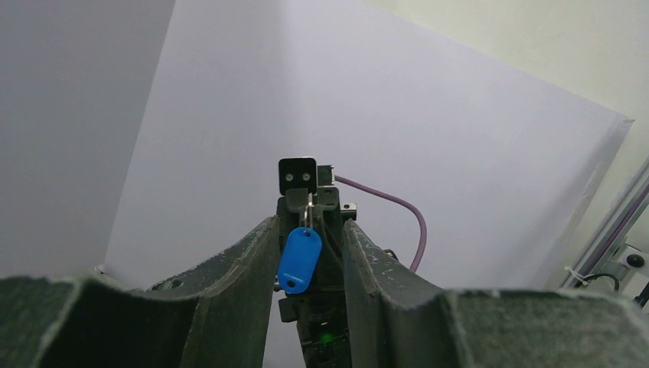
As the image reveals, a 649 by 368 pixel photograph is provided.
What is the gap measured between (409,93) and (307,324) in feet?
1.742

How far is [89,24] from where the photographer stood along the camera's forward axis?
608mm

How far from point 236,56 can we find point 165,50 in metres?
0.183

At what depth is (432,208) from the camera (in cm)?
73.1

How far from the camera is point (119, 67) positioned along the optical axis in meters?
0.705

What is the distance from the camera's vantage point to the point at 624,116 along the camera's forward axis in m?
0.663

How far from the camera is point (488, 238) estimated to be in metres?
0.721

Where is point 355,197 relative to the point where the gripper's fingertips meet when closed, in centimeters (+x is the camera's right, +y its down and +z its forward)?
(7.9, 0.9, 61.3)

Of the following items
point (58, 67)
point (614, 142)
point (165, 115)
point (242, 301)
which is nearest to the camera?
point (242, 301)

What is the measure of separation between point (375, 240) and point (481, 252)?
234mm

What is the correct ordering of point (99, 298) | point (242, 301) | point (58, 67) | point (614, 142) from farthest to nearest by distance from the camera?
1. point (614, 142)
2. point (58, 67)
3. point (242, 301)
4. point (99, 298)

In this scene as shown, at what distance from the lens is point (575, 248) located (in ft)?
2.303

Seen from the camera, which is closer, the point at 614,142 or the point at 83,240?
the point at 614,142

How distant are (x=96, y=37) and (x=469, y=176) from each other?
2.631 ft

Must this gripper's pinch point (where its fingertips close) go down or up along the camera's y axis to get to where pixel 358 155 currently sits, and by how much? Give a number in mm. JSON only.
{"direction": "up", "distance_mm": 86}

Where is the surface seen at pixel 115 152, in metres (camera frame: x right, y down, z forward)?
(-0.504, -0.082, 0.792)

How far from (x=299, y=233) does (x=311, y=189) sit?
0.512 ft

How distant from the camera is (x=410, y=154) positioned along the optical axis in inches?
28.44

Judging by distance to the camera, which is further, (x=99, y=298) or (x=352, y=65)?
(x=352, y=65)

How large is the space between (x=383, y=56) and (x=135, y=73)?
1.839 ft

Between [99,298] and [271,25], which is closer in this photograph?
[99,298]

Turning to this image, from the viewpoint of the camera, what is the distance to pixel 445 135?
2.313 ft

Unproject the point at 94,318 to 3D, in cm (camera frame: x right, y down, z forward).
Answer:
(-2.4, 1.4, 3.4)

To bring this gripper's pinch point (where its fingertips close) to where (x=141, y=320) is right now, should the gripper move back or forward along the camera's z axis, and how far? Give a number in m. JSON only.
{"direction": "back", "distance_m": 0.106}

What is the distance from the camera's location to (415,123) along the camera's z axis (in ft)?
2.335

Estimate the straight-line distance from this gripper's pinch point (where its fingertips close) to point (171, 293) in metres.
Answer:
0.086

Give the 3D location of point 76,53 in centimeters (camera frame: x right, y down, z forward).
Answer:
(-46.0, -24.7, 60.7)
